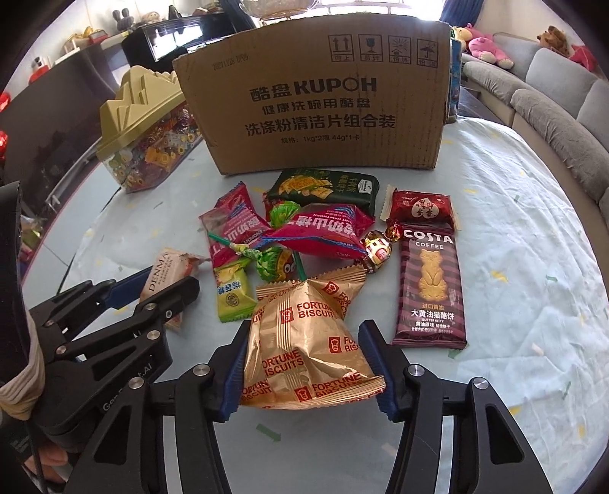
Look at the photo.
Measured from the camera, the farther of pixel [218, 309] and pixel [408, 363] is pixel [218, 309].
Measured from the camera, the farther of pixel [471, 239] and pixel [325, 242] is pixel [471, 239].
Measured from the camera, the farther of pixel [365, 225] and pixel [386, 255] is pixel [365, 225].
The estimated depth of pixel [454, 349] from the camera is 110 mm.
The straight-line distance between pixel [218, 309] and pixel [471, 239] is 191 mm.
Between pixel [454, 349] and pixel [408, 363], the distance is 59 mm.
